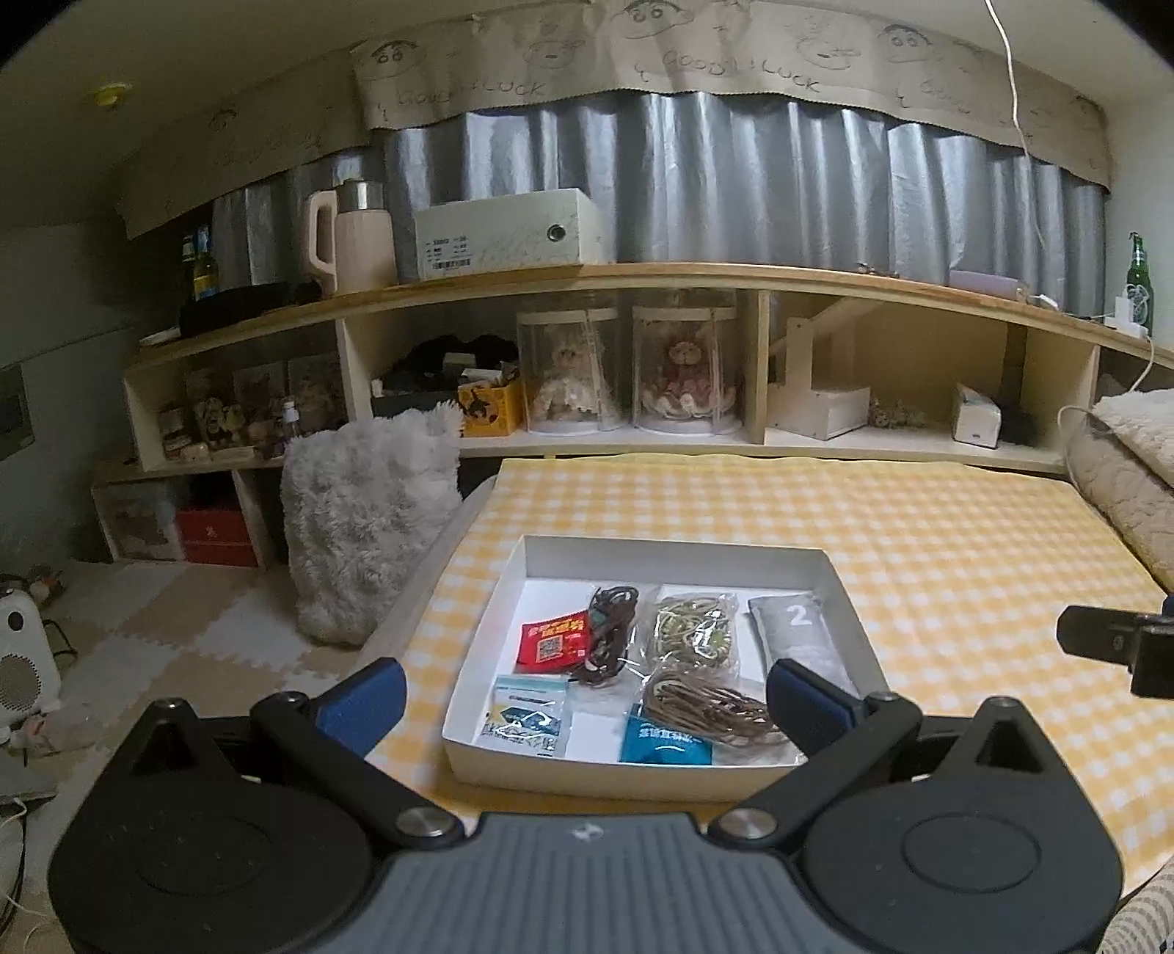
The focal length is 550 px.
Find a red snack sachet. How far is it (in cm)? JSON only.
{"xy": [552, 643], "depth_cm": 47.3}
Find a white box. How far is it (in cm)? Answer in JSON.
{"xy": [556, 227], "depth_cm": 70.4}
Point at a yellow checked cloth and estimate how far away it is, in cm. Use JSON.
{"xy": [960, 568], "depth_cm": 56.2}
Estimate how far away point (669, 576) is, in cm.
56.3
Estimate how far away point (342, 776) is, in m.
0.068
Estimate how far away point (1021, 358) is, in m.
0.892
